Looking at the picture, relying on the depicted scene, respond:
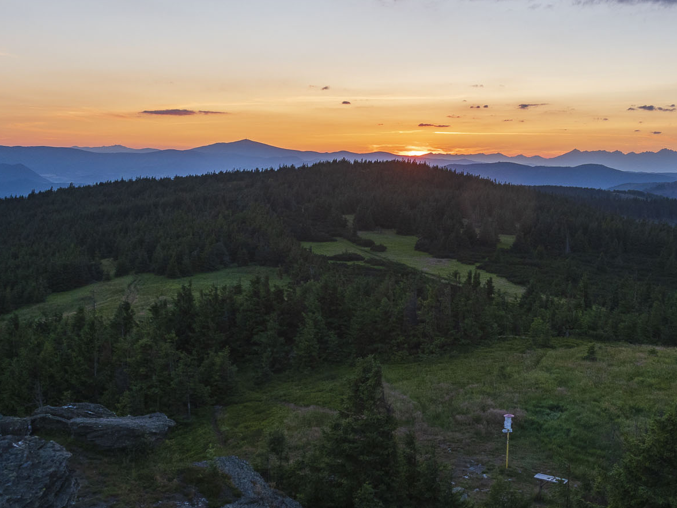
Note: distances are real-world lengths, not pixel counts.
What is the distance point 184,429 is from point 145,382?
456cm

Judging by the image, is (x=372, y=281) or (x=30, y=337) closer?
(x=30, y=337)

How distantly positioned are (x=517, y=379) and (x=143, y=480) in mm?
27275

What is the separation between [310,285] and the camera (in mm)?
57892

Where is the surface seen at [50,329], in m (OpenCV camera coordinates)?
(-27.63, 7.74, 57.60)

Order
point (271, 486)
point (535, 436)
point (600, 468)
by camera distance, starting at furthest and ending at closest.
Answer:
point (535, 436) → point (271, 486) → point (600, 468)

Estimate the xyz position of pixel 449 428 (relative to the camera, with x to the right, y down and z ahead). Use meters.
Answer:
(6.46, 10.21, 30.12)

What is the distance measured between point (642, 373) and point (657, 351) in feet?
25.1

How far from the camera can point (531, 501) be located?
1779 cm

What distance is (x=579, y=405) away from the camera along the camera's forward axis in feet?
98.3

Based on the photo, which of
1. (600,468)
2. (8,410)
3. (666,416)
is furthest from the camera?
(8,410)

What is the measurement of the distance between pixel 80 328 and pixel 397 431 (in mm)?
35556

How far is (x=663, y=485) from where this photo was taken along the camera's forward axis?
12431mm

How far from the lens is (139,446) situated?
63.7ft

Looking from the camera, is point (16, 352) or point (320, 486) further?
point (16, 352)

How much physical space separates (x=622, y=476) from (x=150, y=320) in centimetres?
5162

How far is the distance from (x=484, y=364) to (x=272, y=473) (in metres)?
26.5

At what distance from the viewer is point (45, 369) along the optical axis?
42.8 meters

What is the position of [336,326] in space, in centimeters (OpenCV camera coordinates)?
(1, 731, 5376)

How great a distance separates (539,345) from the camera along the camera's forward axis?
152 feet

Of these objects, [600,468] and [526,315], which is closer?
[600,468]

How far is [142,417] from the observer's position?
2298 cm

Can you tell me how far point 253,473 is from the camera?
18.4 meters
